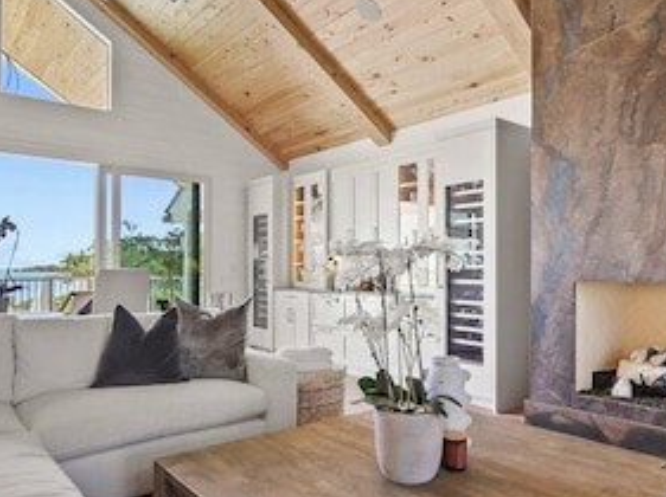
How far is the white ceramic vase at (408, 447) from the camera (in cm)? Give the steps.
Opposite edges: (408, 412), (408, 486)
Actual size ≈ 22.4 cm
Size in pixels = 486 − 412 = 74 px
Focal length ≈ 560 px
Depth = focal length × actual size / size in pixels = 560 × 22.4 / 74 = 169.5 cm
